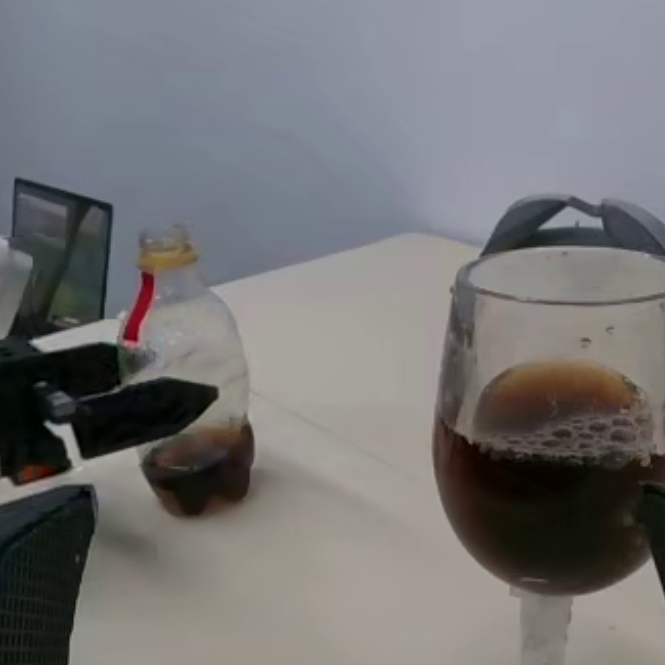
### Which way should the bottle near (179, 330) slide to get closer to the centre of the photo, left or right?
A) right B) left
A

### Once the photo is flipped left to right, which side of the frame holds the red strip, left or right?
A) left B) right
B

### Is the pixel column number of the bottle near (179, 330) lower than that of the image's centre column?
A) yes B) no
A

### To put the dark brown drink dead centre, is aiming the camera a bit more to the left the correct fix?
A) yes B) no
A

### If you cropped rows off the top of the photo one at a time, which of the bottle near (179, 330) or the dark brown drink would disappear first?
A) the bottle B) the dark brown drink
A

